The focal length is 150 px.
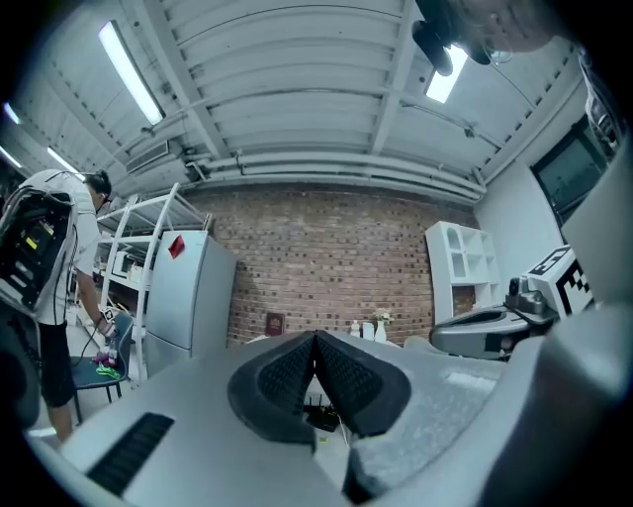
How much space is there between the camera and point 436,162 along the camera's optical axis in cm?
156.2

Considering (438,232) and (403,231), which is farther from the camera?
(403,231)

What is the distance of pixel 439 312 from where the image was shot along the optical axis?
121.4cm

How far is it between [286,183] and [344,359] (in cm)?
205.9

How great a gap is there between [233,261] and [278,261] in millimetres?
455

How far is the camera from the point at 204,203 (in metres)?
1.789

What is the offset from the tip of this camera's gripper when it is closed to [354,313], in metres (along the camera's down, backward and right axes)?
(0.511, -1.259, 0.374)

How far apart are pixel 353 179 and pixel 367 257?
39.05 inches

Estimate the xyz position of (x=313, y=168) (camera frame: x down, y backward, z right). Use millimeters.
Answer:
(-986, -1567, -23)

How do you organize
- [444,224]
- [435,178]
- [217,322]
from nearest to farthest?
[217,322]
[444,224]
[435,178]

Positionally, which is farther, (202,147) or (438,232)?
(202,147)

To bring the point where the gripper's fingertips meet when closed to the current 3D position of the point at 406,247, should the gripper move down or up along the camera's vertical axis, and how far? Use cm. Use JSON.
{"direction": "up", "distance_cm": 14.7}

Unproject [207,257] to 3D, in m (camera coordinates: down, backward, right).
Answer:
(0.021, -1.001, -0.824)

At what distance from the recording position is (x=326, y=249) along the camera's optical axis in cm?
156.0

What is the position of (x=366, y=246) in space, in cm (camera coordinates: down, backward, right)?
(-9.9, -156.4, 55.4)

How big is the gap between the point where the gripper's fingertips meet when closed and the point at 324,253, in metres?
1.444

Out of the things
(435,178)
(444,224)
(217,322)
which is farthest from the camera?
(435,178)

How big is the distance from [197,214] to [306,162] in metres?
1.398

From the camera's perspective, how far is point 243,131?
141.6cm

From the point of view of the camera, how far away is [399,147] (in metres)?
1.494

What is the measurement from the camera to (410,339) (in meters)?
1.191

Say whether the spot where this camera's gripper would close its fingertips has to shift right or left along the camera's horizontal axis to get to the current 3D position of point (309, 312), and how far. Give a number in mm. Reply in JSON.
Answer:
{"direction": "left", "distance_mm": 66}

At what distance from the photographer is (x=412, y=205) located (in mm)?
1729

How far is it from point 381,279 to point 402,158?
1630 millimetres

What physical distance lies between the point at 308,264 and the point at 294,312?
489 mm

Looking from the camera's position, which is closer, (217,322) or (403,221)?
(217,322)

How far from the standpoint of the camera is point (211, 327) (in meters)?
1.020
